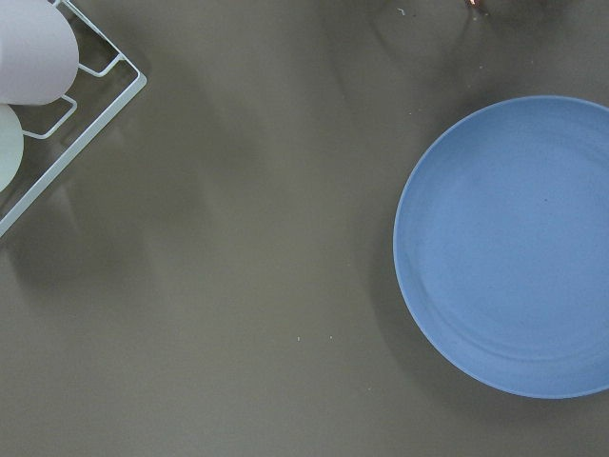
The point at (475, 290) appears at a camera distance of 35.3 cm.
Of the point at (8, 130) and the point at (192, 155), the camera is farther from the point at (192, 155).
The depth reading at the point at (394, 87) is 36.8 cm.
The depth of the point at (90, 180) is 38.3 cm.
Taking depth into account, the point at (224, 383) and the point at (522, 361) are 23.9 cm apart.
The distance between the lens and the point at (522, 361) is 34.3 cm.
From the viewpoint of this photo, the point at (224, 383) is 36.8 cm away.
